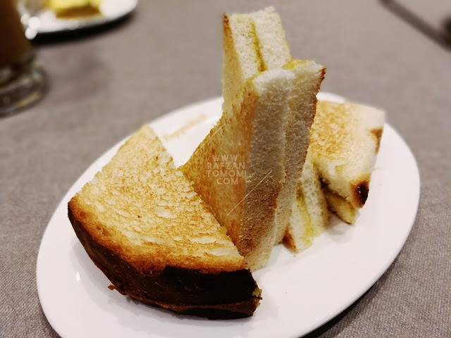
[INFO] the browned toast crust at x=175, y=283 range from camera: 18.8 cm
